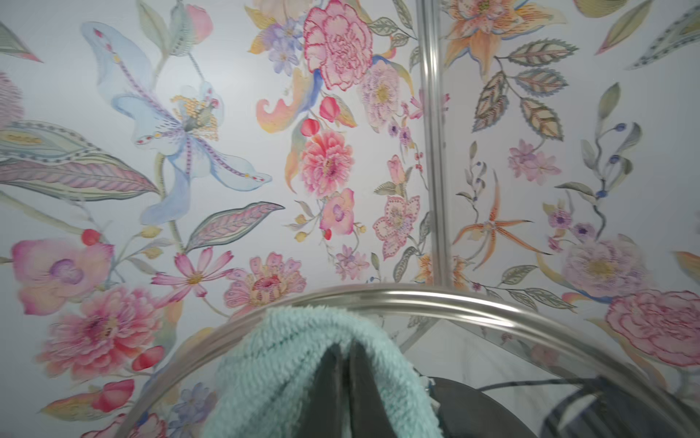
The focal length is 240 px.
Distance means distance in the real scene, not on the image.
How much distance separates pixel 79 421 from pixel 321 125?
532 mm

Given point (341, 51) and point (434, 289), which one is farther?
point (341, 51)

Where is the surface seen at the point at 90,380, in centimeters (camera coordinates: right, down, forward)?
(-33.4, 20.4, 32.0)

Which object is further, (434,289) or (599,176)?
(599,176)

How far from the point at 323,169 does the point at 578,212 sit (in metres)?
0.495

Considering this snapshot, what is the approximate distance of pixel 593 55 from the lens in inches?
15.82

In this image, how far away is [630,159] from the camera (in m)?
0.398

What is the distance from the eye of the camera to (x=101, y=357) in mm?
324

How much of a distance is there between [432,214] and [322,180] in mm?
363

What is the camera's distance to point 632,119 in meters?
0.386

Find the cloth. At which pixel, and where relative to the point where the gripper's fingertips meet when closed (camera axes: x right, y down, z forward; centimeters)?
(288, 371), offset (-1.9, -0.2, -1.5)

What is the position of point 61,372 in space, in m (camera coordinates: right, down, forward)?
(-0.353, 0.184, 0.303)

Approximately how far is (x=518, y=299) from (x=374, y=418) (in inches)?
27.17

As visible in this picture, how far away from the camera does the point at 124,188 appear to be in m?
0.320

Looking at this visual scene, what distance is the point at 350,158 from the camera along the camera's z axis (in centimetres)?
52.7

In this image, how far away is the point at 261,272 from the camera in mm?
443

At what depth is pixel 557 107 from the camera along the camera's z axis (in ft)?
1.483

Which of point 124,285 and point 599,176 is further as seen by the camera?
point 599,176
